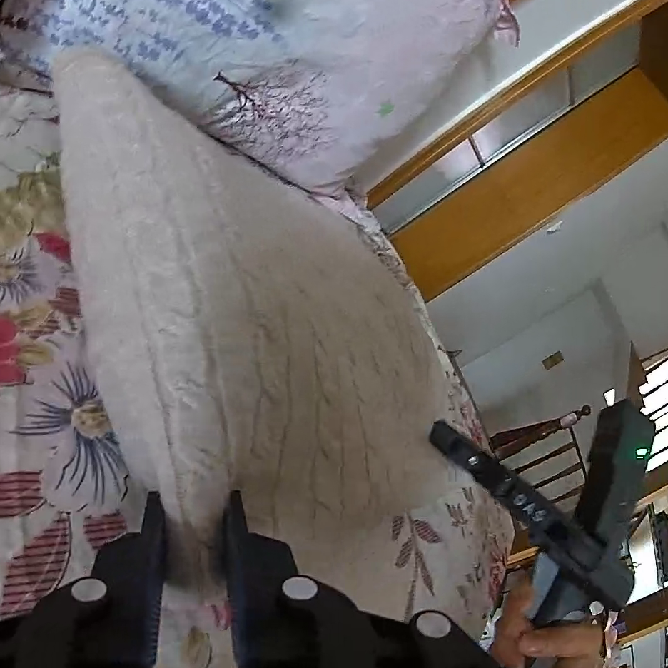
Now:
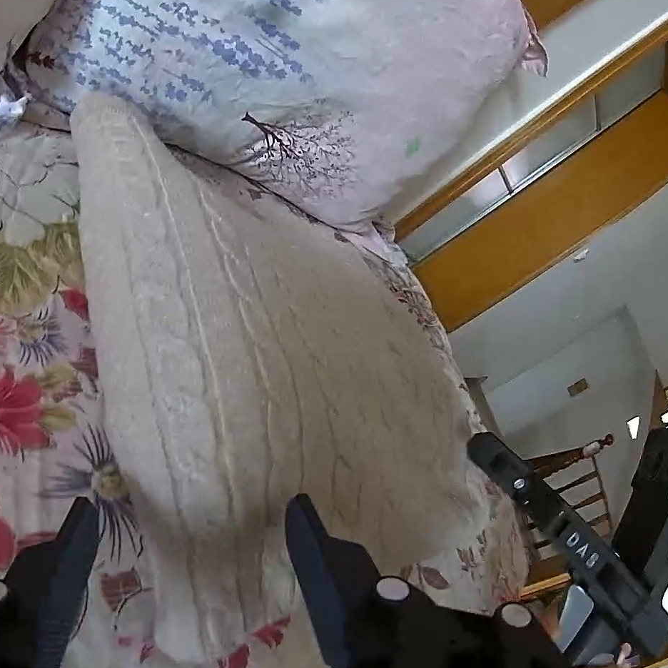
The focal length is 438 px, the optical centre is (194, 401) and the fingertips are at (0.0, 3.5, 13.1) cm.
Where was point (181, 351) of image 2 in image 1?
[172, 275]
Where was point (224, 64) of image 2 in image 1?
[197, 24]
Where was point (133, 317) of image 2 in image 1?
[120, 244]
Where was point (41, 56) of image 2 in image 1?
[14, 18]
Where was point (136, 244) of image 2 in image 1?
[123, 173]
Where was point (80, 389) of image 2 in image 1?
[57, 327]
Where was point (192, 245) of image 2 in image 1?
[180, 175]
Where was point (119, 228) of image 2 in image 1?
[105, 160]
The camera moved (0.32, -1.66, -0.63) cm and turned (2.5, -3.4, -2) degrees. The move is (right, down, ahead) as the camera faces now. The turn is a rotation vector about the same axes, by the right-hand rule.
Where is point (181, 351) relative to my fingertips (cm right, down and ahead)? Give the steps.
Match in image 1: (172, 275)
Lens distortion: small
Corrected for the turn = (172, 275) rotated by (-2.5, 3.4, 2) degrees = (202, 295)
Disparity in y = 295 - 351 = -56 px
Pixels from centre = 295 - 401 = -106 px
Depth = (focal length * move down - pixels from centre * move ahead) / disparity = (438 * (-1.66) - (-106) * (-0.63)) / (-56) = (-727.08 - 66.78) / (-56) = -793.86 / (-56) = 14.2 cm
Right of the camera = (x - centre x) * depth / focal length = (181 - 194) * 14.2 / 438 = -0.4 cm
Down from the camera = (y - centre y) * depth / focal length = (351 - 401) * 14.2 / 438 = -1.6 cm
From the fingertips = (right, down, depth) - fingertips = (-0.4, -1.6, 14.2) - (0.0, 3.5, 13.1) = (-0.4, -5.1, 1.1) cm
Between the fingers? no
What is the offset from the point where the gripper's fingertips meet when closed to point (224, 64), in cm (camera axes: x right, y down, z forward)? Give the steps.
Match in image 1: (197, 24)
Lens distortion: too large to triangulate
Estimated depth ≈ 21.6 cm
Right of the camera ≈ 1.9 cm
Down from the camera ≈ -21.3 cm
From the fingertips = (right, down, depth) - fingertips = (1.9, -21.3, 21.6) - (0.0, 3.5, 13.1) = (1.9, -24.8, 8.5) cm
Between the fingers? no
